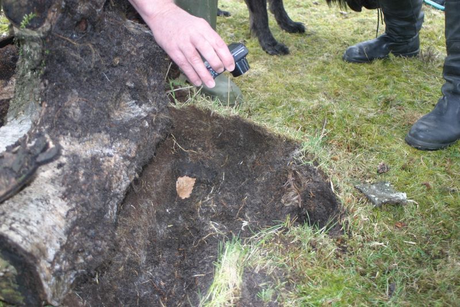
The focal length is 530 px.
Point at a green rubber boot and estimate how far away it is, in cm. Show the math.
Position in the image: (224, 91)
Opposite edges: (203, 85), (242, 98)
Size in the image = √((242 − 203)² + (98 − 85)²) = 41 px
True size ≈ 12.7 cm
Depth = focal length × true size / size in the image = 530 × 12.7 / 41 = 164.2 cm
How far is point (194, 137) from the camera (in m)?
1.30
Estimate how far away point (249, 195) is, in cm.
124.1
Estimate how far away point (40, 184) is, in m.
1.01
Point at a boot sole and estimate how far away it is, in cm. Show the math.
Position in the image: (371, 61)
Opposite edges: (344, 60), (418, 53)
Size in the image = √((418 − 344)² + (60 − 53)²) = 74 px
True size ≈ 28.7 cm
Depth = focal length × true size / size in the image = 530 × 28.7 / 74 = 205.6 cm
